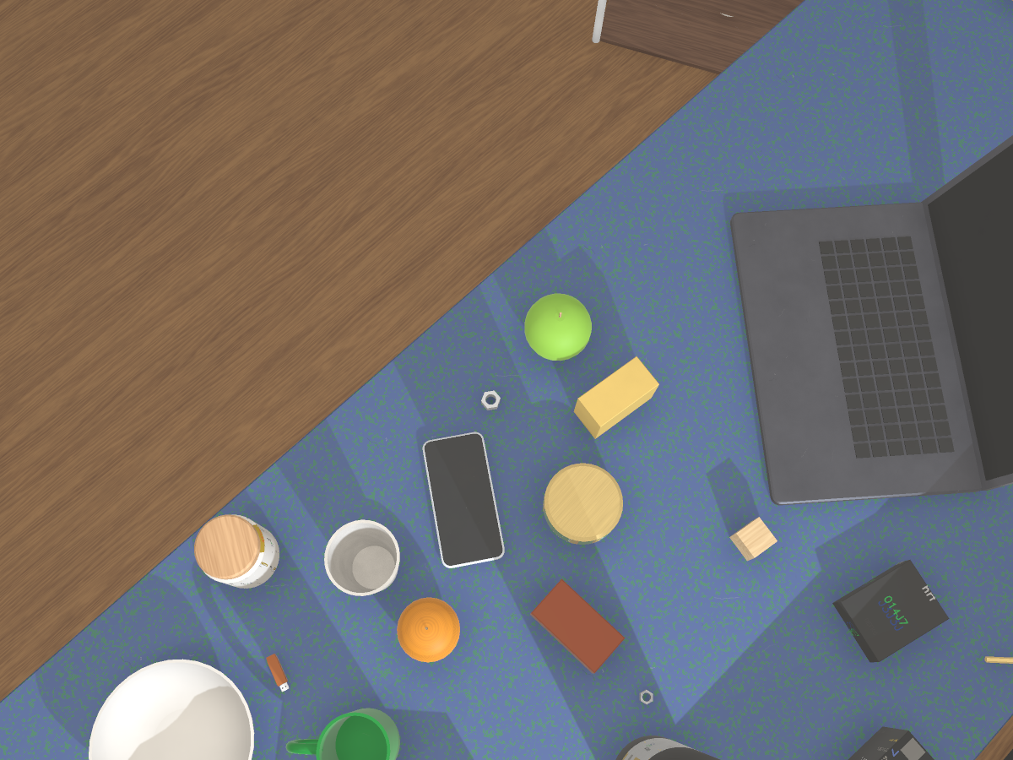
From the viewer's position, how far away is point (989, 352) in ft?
3.505

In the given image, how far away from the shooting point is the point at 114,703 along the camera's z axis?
38.69 inches

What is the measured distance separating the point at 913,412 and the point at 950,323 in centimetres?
11.9

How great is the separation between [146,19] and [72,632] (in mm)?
1297

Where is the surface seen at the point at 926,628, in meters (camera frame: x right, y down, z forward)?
(0.440, 0.260, 1.021)

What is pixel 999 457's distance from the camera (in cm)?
105.3

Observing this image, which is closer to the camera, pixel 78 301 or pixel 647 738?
pixel 647 738

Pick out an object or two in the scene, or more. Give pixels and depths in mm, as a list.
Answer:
- phone (463, 500): 1072 mm
- plug (278, 672): 1019 mm

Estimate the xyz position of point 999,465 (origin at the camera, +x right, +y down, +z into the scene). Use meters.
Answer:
(0.533, 0.093, 1.055)

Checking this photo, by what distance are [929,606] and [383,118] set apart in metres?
1.485

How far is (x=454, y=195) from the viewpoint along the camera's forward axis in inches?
79.40

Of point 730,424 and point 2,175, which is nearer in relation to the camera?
point 730,424

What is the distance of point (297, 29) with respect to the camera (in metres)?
2.124

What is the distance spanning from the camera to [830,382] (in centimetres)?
111.2

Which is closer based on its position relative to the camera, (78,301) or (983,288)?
(983,288)

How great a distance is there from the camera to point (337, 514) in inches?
42.27

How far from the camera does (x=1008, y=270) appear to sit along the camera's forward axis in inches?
41.01

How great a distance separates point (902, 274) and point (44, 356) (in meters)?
1.568
